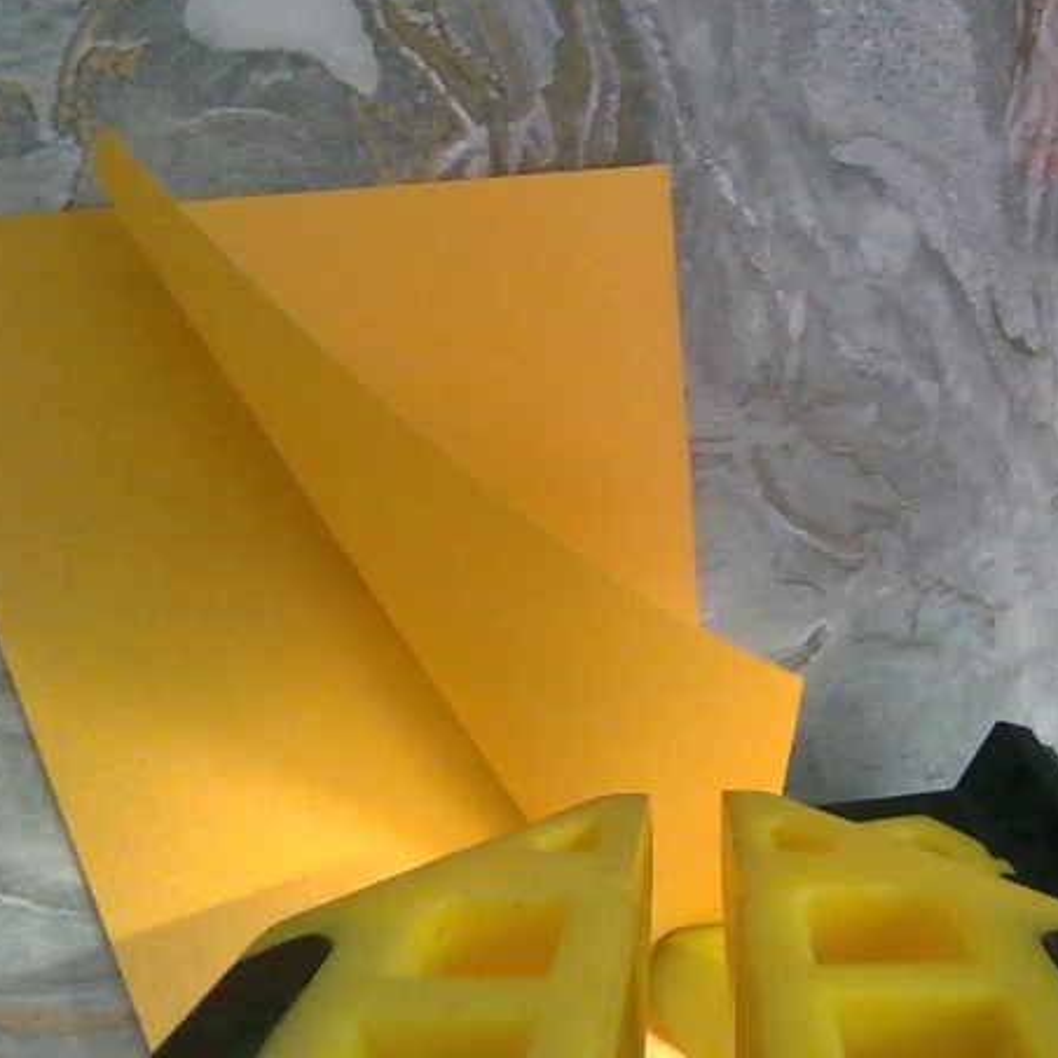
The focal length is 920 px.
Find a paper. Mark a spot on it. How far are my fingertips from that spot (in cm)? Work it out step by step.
Where the fingertips would meet: at (682, 843), depth ≈ 9.3 cm
Paper: at (275, 455), depth ≈ 10.2 cm
Forward = object depth − fingertip depth = 10.2 − 9.3 = 0.9 cm
Right of the fingertips ≈ -4.5 cm
Down from the fingertips ≈ -4.0 cm
Total distance = √(forward² + right² + down²) = √(0.9² + (-4.5)² + (-4.0)²) = 6.1 cm
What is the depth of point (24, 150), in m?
0.08
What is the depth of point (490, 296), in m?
0.12
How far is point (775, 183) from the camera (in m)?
0.17
